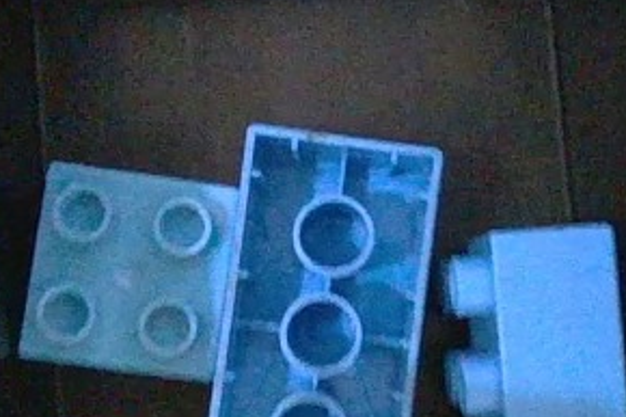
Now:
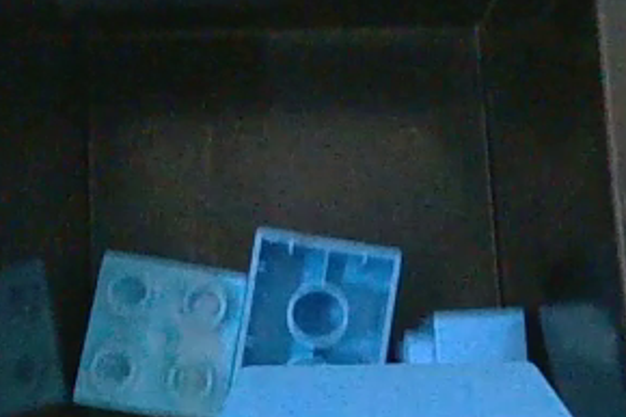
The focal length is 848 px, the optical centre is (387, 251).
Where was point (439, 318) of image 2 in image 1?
[496, 239]
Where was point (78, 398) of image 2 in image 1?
[25, 352]
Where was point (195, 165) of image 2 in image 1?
[173, 48]
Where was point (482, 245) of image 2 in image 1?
[546, 142]
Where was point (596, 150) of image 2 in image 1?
out of view
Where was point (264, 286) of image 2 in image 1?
[261, 200]
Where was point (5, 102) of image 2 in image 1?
out of view
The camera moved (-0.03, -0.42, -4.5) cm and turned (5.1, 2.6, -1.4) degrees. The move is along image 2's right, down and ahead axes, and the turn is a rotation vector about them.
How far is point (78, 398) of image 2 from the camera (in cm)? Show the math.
Same point in image 1: (25, 352)
Lens distortion: small
With the camera's turn undone = (25, 352) rotated by (-5.1, -2.6, 1.4) degrees = (-31, 423)
Shift in x = -31 - 78 = -109 px
Pixels from centre = -31 - 387 = -418 px
Depth = (focal length * move right - pixels from centre * move ahead) / shift = (848 * (-0.03) - (-418) * (-4.5)) / (-109) = (-25.44 - 1881) / (-109) = -1906.44 / (-109) = 17.5 cm
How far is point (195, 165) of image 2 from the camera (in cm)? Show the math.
Same point in image 1: (173, 48)
Lens distortion: small
With the camera's turn undone = (173, 48) rotated by (-5.1, -2.6, 1.4) degrees = (140, 119)
Shift in x = 140 - 195 = -55 px
Pixels from centre = 140 - 387 = -247 px
Depth = (focal length * move right - pixels from centre * move ahead) / shift = (848 * (-0.03) - (-247) * (-4.5)) / (-55) = (-25.44 - 1111.5) / (-55) = -1136.94 / (-55) = 20.7 cm
